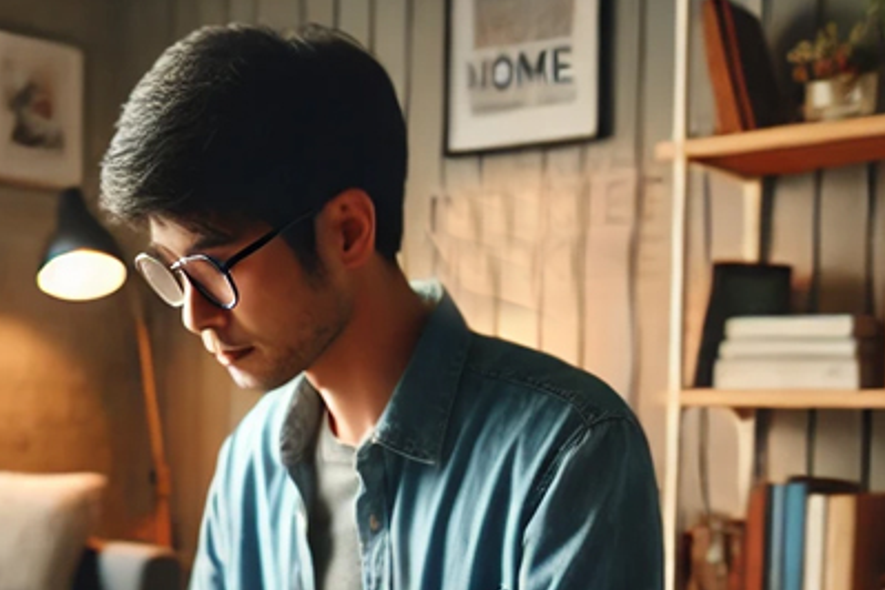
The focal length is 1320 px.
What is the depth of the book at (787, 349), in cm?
254.3
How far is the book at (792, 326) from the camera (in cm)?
253.9
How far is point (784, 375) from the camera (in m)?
2.545
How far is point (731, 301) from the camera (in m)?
2.680
